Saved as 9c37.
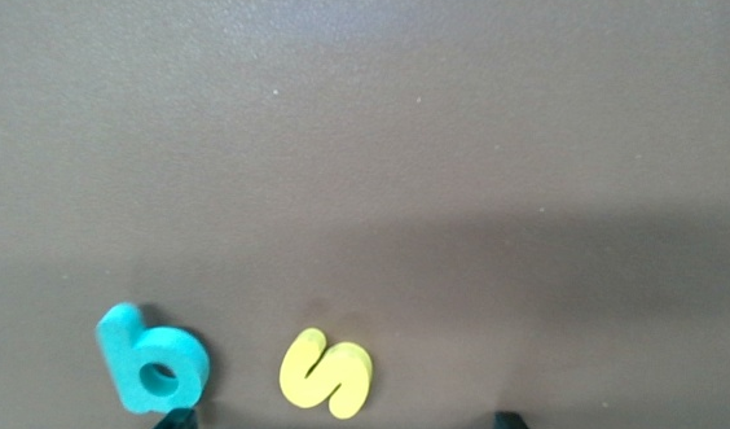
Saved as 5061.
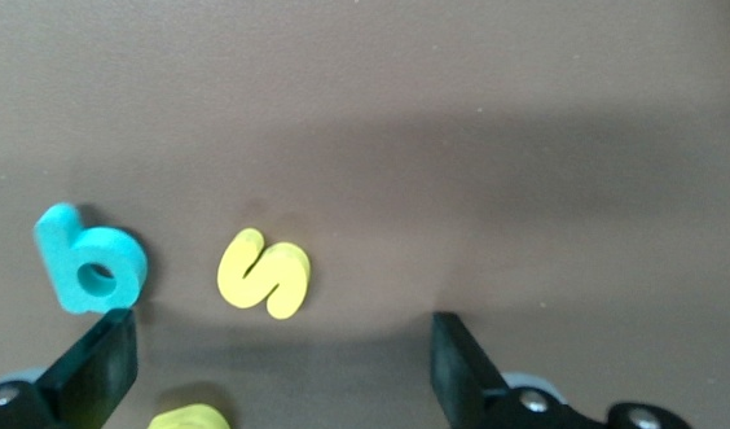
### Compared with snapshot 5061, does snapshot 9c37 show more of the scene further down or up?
Up

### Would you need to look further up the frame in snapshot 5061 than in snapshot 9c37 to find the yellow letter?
Yes

